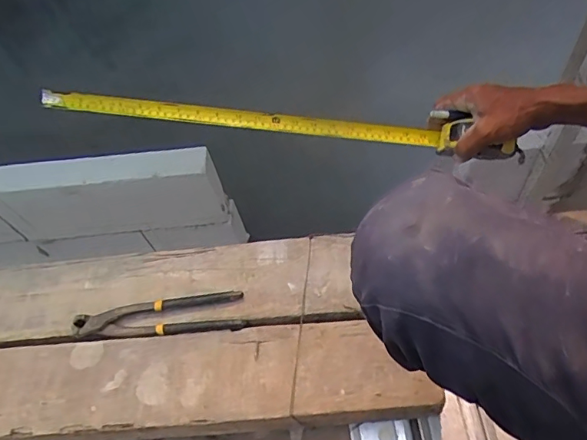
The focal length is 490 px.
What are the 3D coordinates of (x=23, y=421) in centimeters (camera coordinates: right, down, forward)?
(-32.0, 24.0, 61.7)

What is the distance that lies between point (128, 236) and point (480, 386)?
1.072m

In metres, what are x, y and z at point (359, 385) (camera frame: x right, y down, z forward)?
(0.078, 0.194, 0.569)

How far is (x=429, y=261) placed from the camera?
0.988 ft

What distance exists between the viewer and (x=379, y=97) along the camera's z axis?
1381mm

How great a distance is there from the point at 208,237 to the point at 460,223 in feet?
3.343

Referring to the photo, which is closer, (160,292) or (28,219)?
(160,292)

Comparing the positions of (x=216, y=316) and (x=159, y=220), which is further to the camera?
(x=159, y=220)

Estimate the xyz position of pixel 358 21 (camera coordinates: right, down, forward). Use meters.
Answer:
(0.144, -0.436, 1.072)

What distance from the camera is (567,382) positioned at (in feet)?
1.025

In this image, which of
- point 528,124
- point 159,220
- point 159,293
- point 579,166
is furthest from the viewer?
point 159,220

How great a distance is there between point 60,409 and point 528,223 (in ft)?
1.886

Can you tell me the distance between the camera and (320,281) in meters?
0.640

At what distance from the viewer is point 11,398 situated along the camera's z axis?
0.640 m

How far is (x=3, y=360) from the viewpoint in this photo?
674mm

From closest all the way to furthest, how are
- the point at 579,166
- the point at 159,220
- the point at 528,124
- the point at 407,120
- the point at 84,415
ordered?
the point at 528,124 < the point at 84,415 < the point at 579,166 < the point at 159,220 < the point at 407,120

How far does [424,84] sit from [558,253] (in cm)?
121.6

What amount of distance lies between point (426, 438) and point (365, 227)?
0.376 m

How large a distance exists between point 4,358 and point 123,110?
359 millimetres

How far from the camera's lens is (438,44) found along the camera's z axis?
1.390 m

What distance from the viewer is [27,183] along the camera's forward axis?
3.601 ft

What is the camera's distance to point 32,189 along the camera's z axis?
1.095 metres
